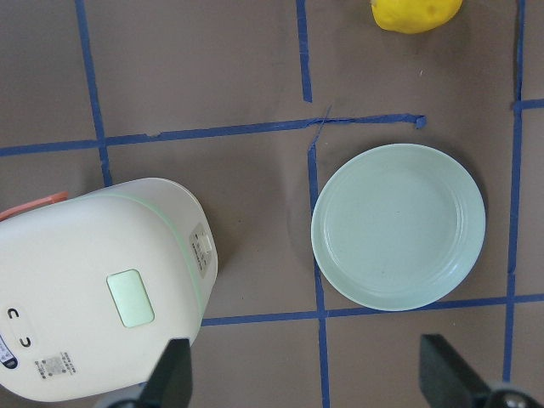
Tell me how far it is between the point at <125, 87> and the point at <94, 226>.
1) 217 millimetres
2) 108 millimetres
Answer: 1
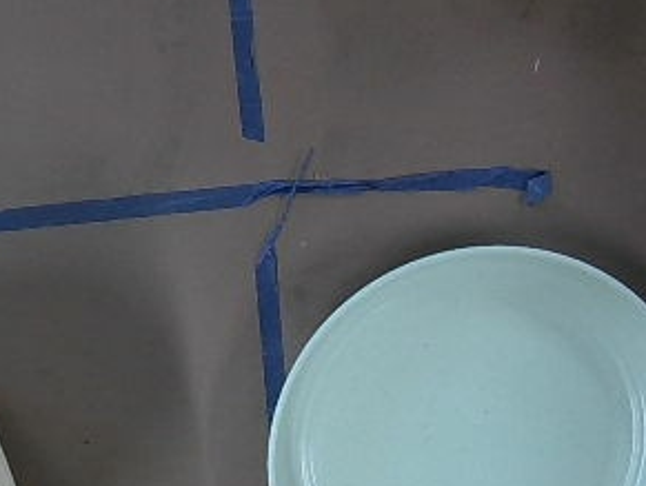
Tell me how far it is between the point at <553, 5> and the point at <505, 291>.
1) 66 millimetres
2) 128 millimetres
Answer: 2
